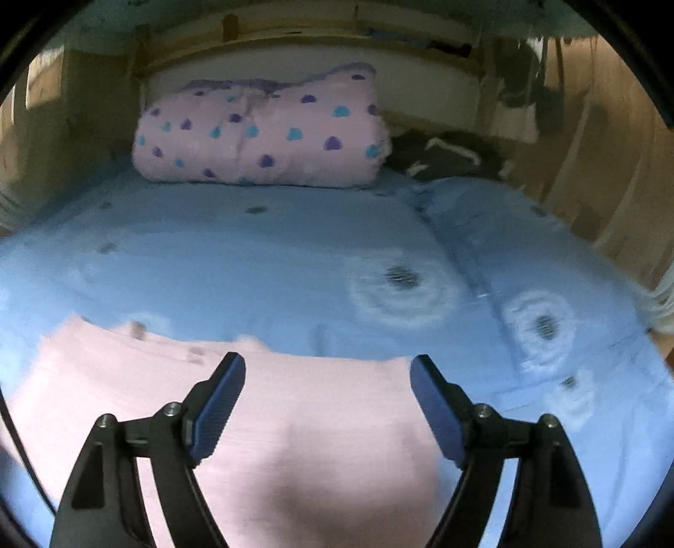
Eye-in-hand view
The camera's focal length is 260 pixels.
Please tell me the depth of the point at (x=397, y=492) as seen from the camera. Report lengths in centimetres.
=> 15.9 cm
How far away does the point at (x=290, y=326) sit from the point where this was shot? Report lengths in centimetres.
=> 29.8 cm
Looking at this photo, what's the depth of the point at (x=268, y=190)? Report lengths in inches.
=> 26.1 in
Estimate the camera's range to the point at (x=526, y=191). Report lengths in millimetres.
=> 651 mm
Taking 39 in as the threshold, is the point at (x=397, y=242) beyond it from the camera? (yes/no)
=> No
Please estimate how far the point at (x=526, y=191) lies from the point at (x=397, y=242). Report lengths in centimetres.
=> 63.2 cm
